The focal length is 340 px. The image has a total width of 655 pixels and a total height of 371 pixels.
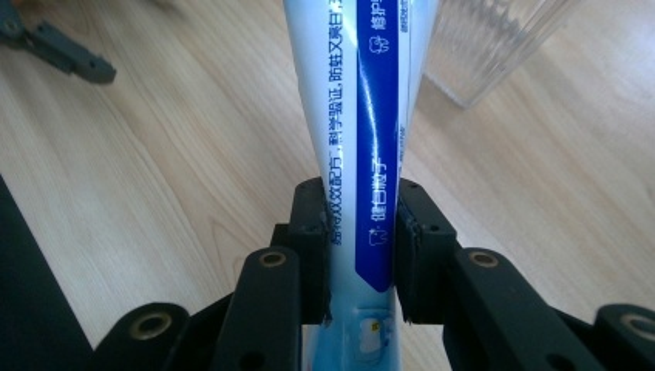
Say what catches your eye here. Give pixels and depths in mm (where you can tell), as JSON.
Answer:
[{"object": "tube", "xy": [363, 155], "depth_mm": 79}, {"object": "ribbed clear cup", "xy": [495, 47]}]

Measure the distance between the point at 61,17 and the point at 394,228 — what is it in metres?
0.316

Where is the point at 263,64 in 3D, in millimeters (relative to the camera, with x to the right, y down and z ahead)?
(-46, -88, 244)

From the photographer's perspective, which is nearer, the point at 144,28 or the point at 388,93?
the point at 388,93

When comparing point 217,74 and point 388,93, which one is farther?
point 217,74

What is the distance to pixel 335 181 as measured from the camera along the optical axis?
0.269ft

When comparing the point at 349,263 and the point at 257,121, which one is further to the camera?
the point at 257,121

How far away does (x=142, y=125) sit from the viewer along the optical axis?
235 millimetres

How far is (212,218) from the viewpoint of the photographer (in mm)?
217

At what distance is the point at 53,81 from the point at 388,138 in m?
0.281

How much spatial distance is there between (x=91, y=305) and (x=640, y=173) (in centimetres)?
35.8

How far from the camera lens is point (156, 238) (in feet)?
0.707

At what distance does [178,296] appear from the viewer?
20.6cm

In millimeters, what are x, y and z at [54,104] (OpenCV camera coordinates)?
(-197, -58, 241)

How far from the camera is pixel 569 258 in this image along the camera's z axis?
0.204 metres

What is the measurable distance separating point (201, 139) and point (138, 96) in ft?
0.197

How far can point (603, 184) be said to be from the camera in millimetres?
215

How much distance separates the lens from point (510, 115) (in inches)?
8.97
